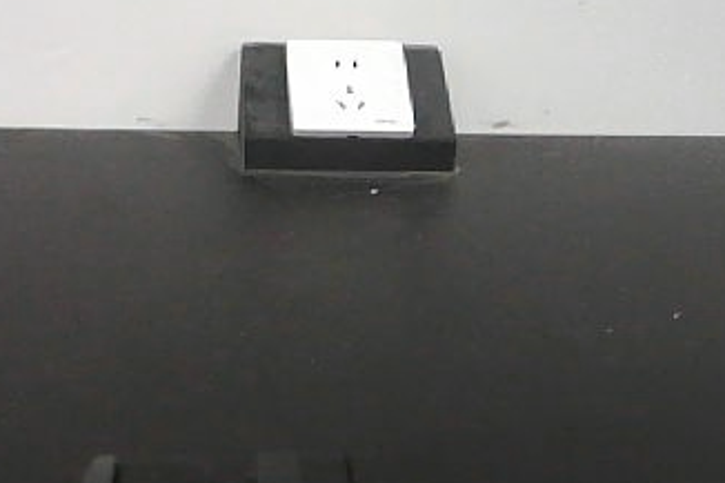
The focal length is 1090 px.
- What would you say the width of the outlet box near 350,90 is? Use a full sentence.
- The outlet box near 350,90 has a width of 8.3 cm.
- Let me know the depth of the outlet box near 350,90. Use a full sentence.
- The range from the camera to the outlet box near 350,90 is 76.3 cm.
